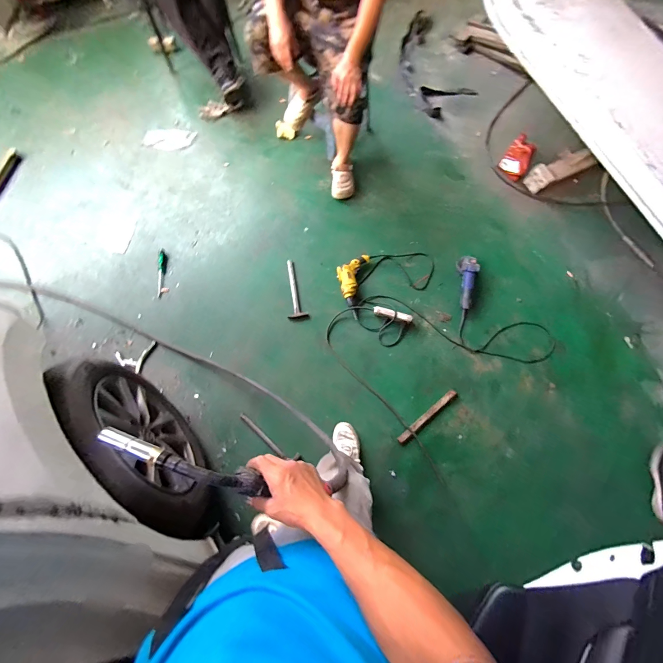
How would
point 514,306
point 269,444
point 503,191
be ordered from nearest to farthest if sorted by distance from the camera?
point 269,444 < point 514,306 < point 503,191

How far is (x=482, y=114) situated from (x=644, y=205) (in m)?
1.169

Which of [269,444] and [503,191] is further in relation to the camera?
[503,191]

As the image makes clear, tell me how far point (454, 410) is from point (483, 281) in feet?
2.158

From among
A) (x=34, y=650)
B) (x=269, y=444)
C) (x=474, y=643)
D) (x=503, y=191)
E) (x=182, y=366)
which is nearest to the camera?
(x=474, y=643)

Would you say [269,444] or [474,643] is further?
[269,444]

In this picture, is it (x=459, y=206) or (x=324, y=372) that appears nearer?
(x=324, y=372)

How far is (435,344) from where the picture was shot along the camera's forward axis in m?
1.435

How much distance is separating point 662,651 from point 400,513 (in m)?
0.990

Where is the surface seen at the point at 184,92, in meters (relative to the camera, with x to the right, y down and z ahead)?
(-0.964, -1.563, 2.008)

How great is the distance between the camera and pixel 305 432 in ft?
4.175

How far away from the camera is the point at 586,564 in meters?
0.470

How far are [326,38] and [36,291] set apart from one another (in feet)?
5.923

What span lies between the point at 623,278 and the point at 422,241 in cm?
113.0

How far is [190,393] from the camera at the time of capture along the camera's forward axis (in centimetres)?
137.2

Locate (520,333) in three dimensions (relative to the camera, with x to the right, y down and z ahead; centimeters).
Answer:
(91.5, 1.0, 148.4)

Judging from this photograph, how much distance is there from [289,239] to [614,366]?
5.592 feet

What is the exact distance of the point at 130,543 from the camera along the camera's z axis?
590 millimetres

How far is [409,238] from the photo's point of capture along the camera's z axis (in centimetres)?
161.9

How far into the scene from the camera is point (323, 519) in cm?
41.4

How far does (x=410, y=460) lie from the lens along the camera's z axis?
124.2 centimetres

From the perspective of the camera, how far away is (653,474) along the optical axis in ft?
3.968

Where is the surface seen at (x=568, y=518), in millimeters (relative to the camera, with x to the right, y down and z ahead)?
(945, 746, 1221)
